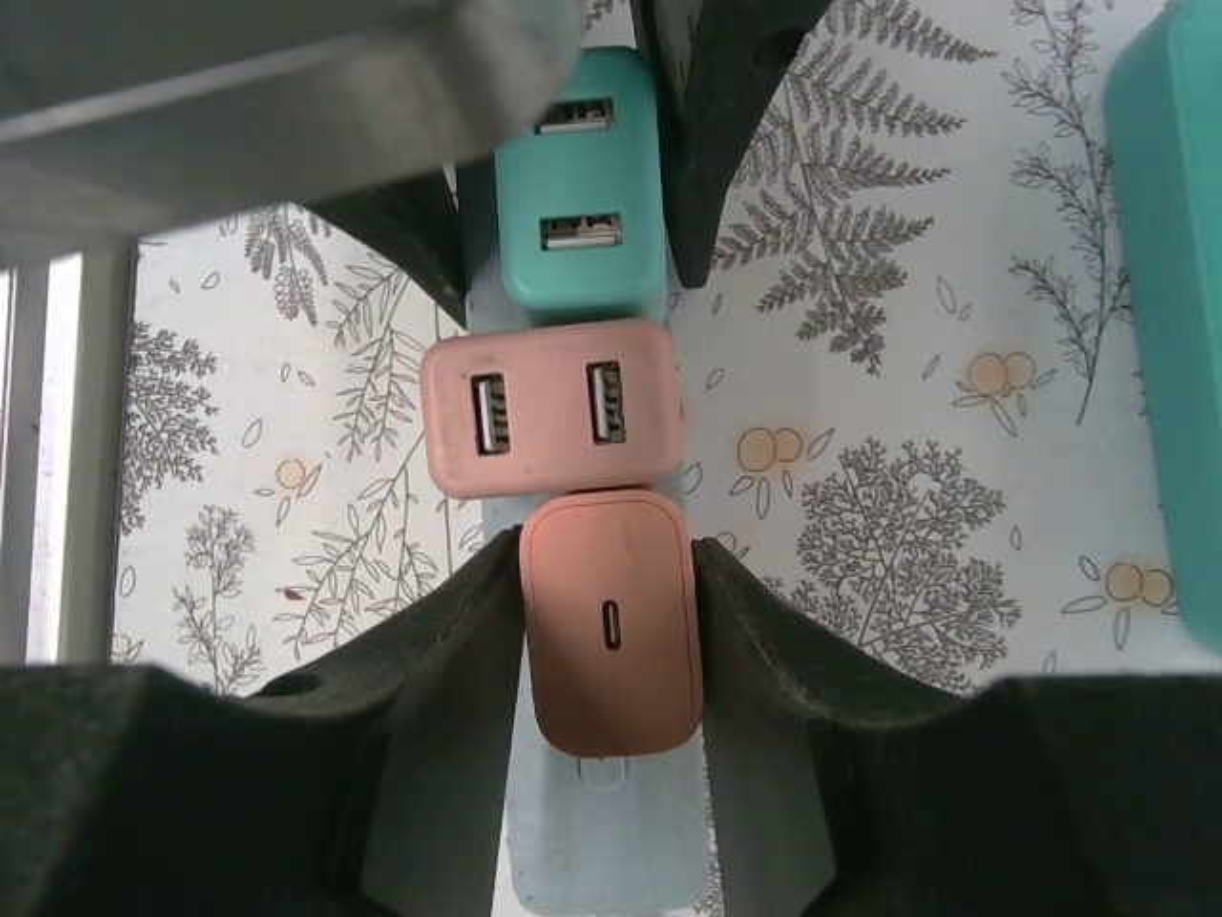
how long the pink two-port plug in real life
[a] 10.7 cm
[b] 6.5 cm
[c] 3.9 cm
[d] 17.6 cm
c
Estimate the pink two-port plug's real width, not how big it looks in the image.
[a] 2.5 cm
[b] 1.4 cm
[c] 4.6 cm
a
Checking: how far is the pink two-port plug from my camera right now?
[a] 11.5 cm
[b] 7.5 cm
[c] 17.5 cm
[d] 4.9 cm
a
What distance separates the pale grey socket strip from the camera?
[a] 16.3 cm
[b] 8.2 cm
a
